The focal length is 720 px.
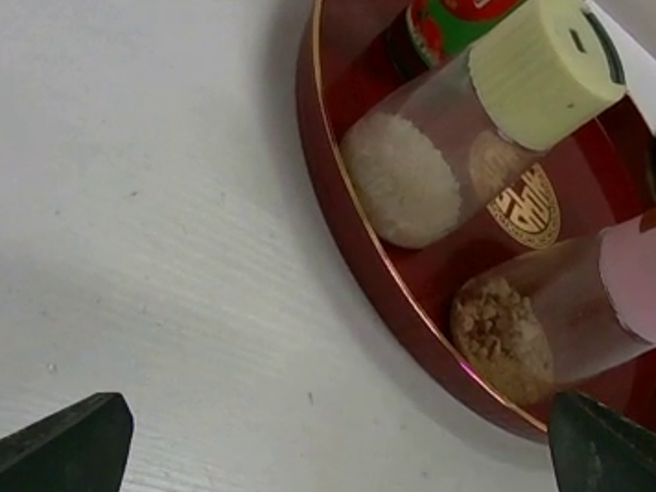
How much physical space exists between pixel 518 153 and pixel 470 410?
112 mm

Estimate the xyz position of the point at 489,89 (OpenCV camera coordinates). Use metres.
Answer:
(0.056, -0.054, 0.255)

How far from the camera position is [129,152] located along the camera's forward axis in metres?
0.257

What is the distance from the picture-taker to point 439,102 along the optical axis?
0.890 feet

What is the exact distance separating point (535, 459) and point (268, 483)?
14.4cm

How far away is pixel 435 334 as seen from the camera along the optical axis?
0.895 ft

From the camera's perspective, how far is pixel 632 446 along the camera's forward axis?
0.103 meters

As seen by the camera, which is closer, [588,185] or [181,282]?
[181,282]

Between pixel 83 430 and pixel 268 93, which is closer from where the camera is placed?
pixel 83 430

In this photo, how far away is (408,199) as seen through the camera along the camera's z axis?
0.291m

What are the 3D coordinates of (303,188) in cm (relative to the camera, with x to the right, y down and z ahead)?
(-1.0, -2.3, 30.1)

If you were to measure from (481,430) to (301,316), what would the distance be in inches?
3.89

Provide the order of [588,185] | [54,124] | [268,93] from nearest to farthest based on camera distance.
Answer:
1. [54,124]
2. [268,93]
3. [588,185]

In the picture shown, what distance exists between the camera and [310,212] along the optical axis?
0.297 m

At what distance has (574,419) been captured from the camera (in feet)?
0.422

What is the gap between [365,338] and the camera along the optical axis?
11.26 inches

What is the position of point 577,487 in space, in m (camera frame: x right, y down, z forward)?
(0.046, 0.044, 0.126)

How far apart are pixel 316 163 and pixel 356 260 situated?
43 millimetres

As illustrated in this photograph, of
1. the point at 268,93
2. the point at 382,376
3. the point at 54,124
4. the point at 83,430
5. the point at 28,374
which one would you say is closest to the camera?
the point at 83,430

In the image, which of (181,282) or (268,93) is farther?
(268,93)

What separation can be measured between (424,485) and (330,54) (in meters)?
0.200

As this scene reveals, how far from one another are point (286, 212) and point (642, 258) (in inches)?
5.29

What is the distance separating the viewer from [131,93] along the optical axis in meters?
0.269
